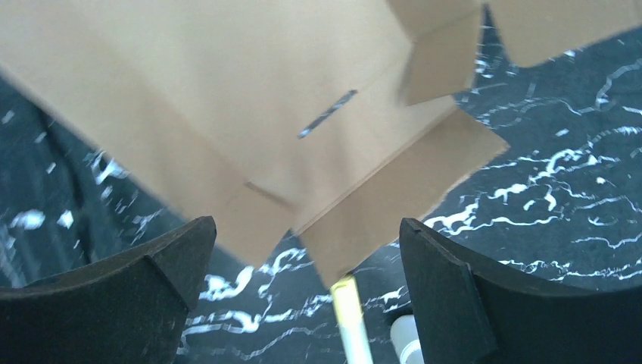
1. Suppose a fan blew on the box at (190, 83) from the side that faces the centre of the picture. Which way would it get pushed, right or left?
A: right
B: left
B
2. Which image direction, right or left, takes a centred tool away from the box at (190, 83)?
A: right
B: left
A
